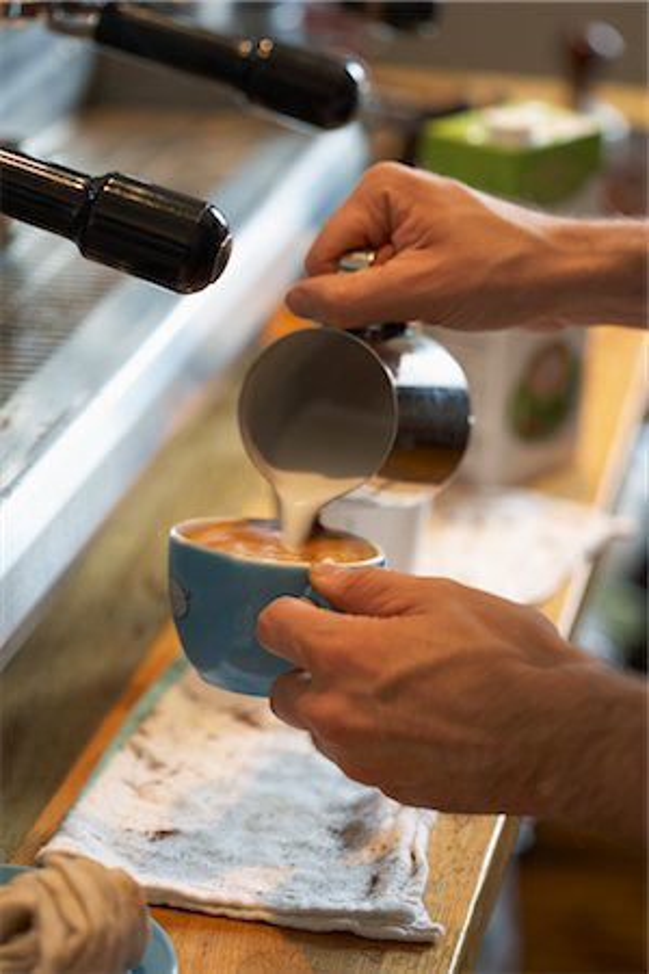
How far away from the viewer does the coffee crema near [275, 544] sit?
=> roughly 1.24 meters
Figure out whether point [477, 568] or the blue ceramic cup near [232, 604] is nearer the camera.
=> the blue ceramic cup near [232, 604]
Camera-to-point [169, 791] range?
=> roughly 1.25 meters
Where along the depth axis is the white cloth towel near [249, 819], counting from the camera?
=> roughly 1.23 meters
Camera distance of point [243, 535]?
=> roughly 1.24 meters
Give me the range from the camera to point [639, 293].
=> roughly 1.38 meters
